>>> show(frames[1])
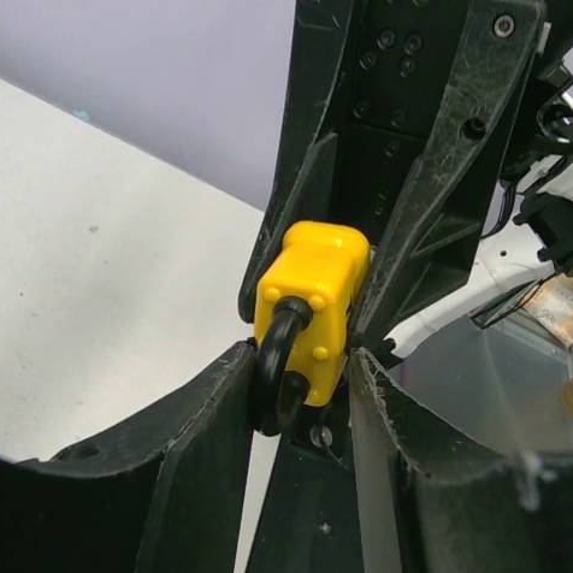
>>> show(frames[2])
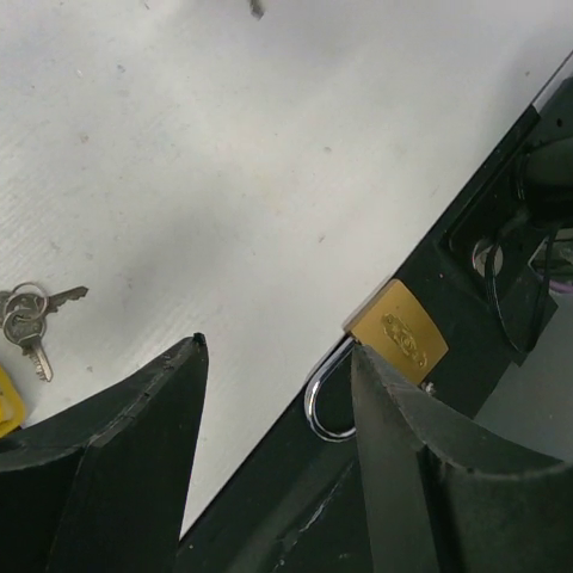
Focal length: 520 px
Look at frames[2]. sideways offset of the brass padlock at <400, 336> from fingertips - right: 7.4 cm
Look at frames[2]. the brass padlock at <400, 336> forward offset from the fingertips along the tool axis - 11.5 cm
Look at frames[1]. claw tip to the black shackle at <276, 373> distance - 1.9 cm
